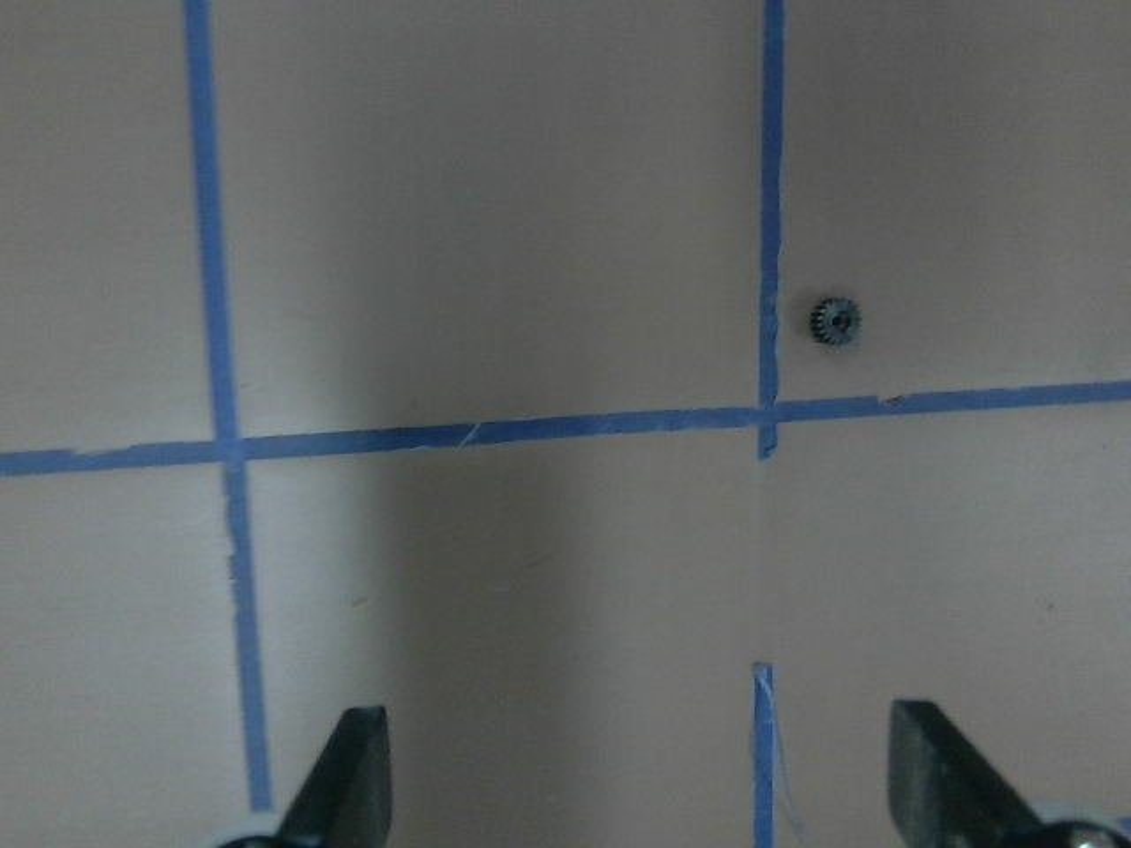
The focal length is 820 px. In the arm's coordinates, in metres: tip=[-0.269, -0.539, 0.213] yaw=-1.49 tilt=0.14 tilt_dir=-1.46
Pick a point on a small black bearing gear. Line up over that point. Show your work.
Small black bearing gear: at (834, 318)
Where the gripper would land: (534, 501)
Gap right in the image ≈ 0.142 m
Gap up in the image ≈ 0.081 m
Image right, in the arm's axes = (cos(yaw), sin(yaw)) = (cos(-1.49), sin(-1.49)) = (0.081, -0.997)
Image up, in the arm's axes = (-sin(yaw), cos(yaw)) = (0.997, 0.081)
Move = gap right × image right + gap up × image up = 0.142 × (0.081, -0.997) + 0.081 × (0.997, 0.081) = (0.092, -0.135) m
Goal = tip + move = (-0.269, -0.539) + (0.092, -0.135) = (-0.177, -0.674) m
Length of the move = √(0.092² + (-0.135)²) = 0.163 m
Lined up before the move (within 0.02 m)? 0.163 ≥ 0.02, so no
